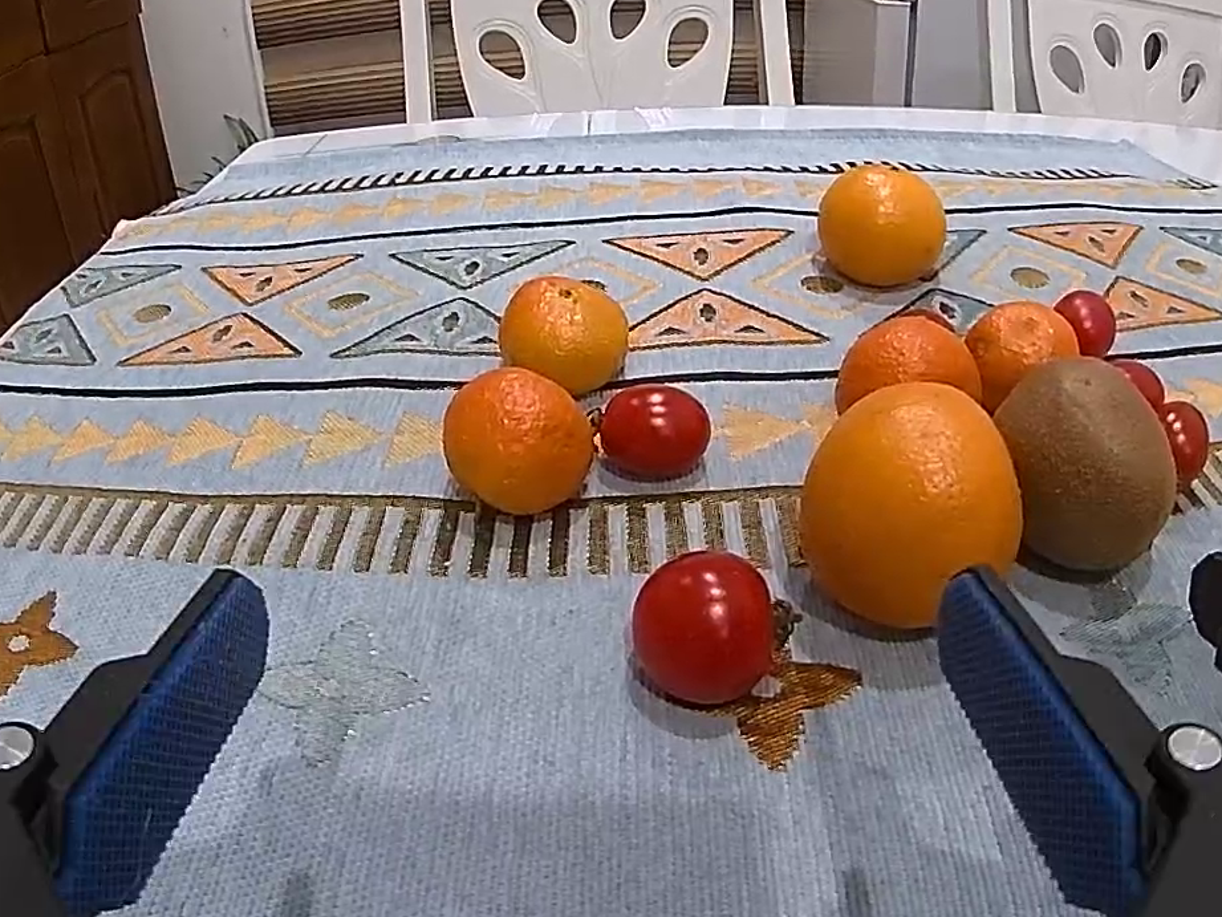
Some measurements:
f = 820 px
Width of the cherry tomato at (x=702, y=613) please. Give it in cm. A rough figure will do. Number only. 3
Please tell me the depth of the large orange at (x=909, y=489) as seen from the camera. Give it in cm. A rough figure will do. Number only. 16
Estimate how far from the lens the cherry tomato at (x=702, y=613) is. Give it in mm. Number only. 163
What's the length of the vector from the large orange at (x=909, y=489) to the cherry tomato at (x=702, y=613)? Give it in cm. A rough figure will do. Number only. 5
